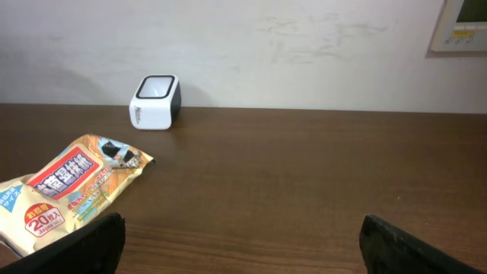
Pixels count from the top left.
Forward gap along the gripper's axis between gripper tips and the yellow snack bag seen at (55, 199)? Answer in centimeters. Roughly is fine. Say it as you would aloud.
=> seventeen centimetres
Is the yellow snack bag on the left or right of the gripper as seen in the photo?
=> left
